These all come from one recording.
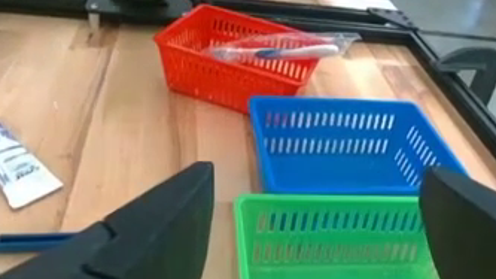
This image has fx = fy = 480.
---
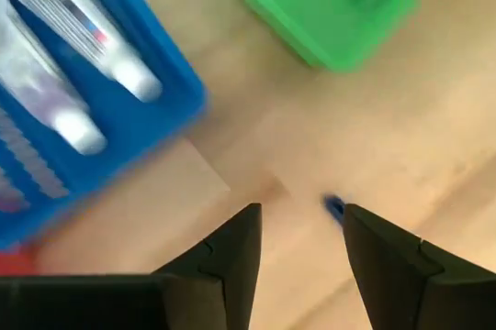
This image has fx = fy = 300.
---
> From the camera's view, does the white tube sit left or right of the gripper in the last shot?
Left.
